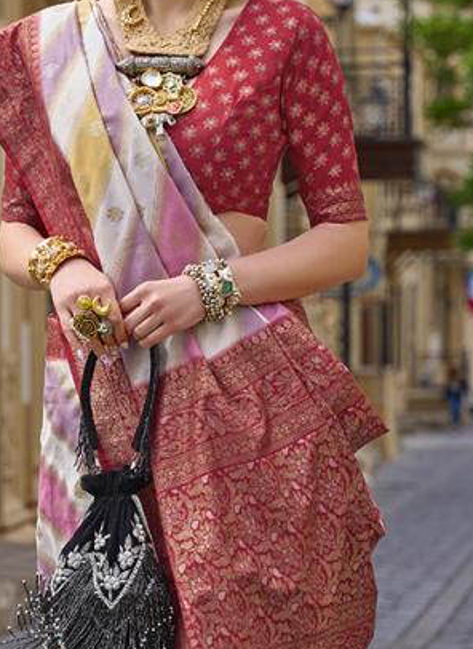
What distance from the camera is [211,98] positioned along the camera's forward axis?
4.35 metres

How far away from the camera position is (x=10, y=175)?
4.54 metres

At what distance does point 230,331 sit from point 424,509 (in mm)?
19143

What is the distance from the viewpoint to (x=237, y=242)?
4403 mm

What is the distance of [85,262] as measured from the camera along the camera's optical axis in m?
4.31

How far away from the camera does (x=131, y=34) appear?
4.42m

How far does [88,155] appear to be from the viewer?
4.30 m

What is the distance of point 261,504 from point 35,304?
1503 centimetres

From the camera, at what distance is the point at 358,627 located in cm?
437

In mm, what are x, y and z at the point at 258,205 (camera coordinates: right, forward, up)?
(35, 4446, 192)

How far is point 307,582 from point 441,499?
20788 mm

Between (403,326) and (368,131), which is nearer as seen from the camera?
(368,131)

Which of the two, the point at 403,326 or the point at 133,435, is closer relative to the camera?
the point at 133,435

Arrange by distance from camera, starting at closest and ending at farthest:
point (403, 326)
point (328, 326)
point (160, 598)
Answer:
point (160, 598), point (328, 326), point (403, 326)

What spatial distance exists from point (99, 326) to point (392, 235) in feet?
177

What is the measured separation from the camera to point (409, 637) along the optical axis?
12266 millimetres

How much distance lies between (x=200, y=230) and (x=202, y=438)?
0.34 metres

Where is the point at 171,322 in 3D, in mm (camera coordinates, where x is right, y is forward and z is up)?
(-100, 4230, 4)

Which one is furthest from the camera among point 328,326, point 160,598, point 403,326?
point 403,326

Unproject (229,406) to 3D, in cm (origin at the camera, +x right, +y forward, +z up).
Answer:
(-1, 427, -13)

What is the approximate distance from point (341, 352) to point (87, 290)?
30.3 metres

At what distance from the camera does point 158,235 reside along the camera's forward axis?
431 centimetres

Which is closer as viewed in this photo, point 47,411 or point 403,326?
point 47,411
